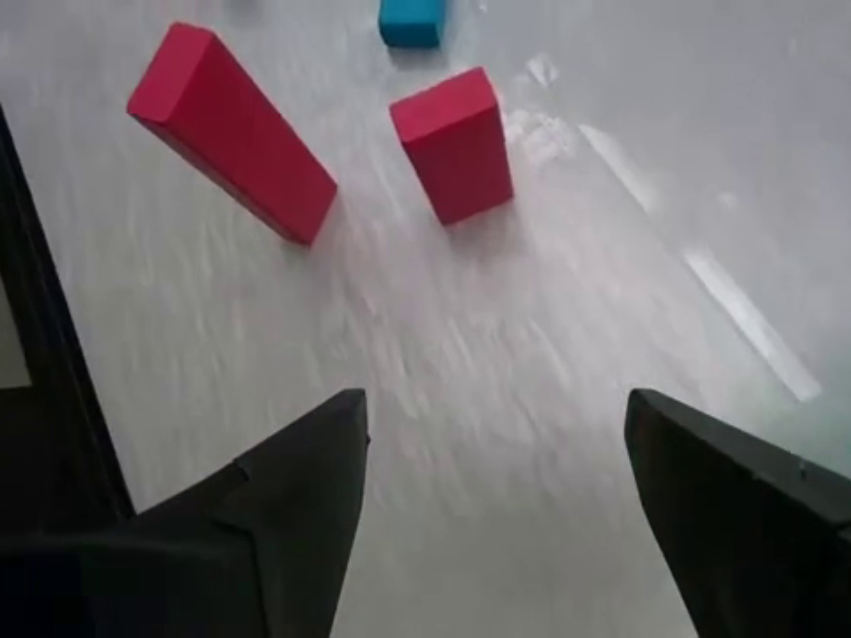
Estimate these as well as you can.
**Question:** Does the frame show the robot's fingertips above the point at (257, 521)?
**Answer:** Yes.

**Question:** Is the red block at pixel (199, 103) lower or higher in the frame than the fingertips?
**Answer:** In the frame, the red block at pixel (199, 103) appears higher than the fingertips.

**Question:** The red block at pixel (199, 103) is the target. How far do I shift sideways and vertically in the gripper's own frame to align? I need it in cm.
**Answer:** Shift 7.9 centimeters to the left and 5.6 centimeters up.

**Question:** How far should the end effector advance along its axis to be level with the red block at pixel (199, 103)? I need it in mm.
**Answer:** Around 70 millimeters forward.

